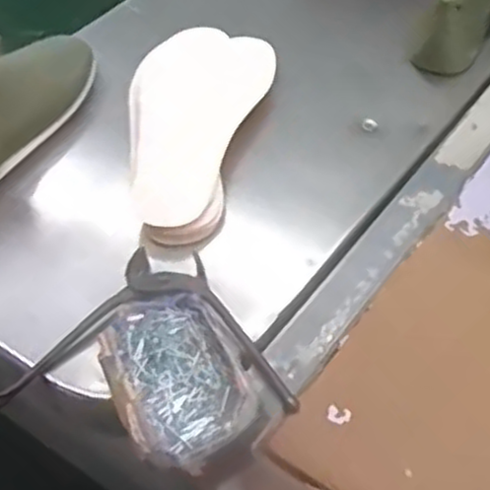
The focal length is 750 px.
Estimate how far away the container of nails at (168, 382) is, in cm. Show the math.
Opposite edges: (125, 303), (220, 449)
Actual size ≈ 11.6 cm
Size in pixels = √((220 - 125)² + (449 - 303)²) = 174 px
Distance from the camera = focal length × actual size / size in pixels = 750 × 11.6 / 174 = 50.0 cm
